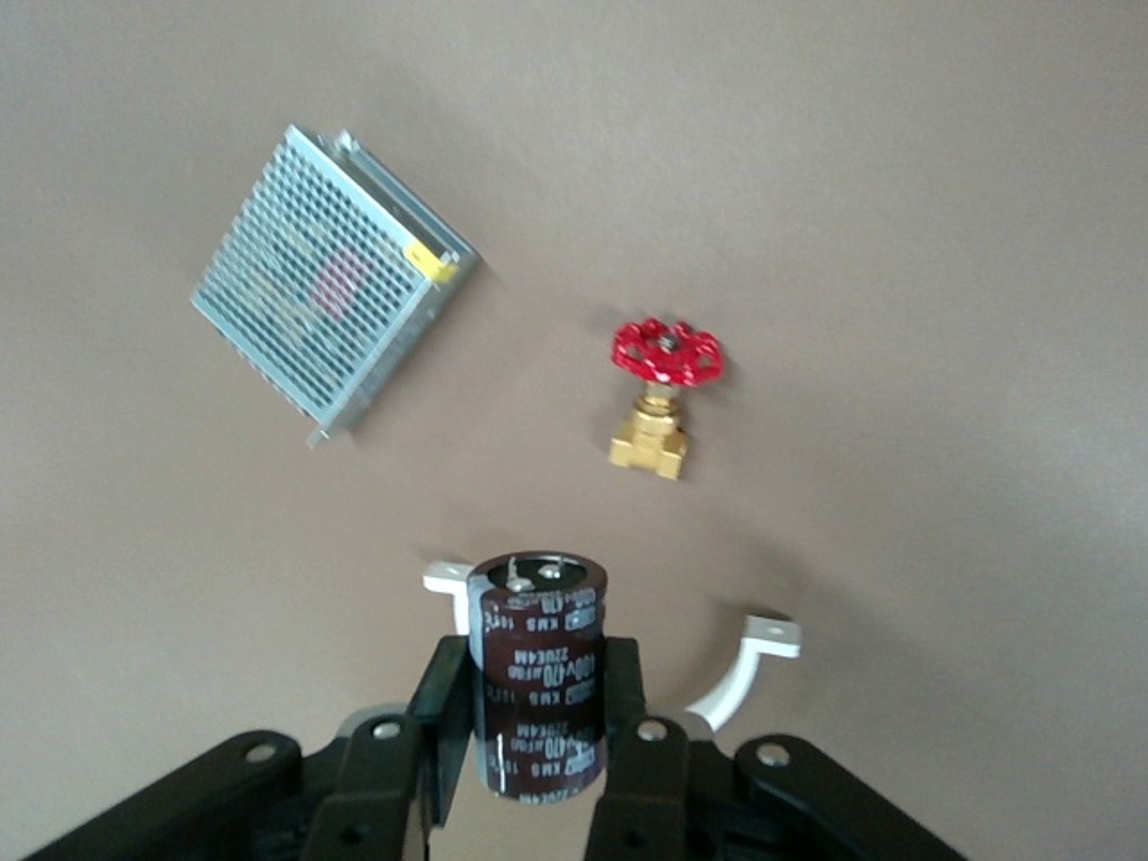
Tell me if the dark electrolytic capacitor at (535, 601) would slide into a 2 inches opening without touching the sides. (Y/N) Y
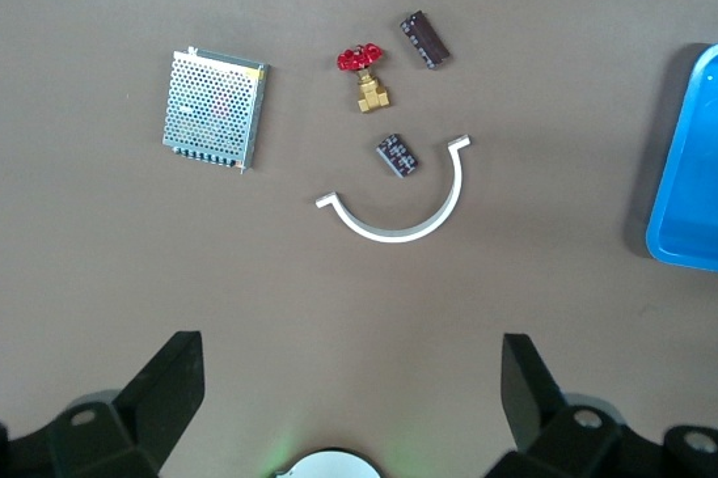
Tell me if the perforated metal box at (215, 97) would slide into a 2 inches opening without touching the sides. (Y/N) N
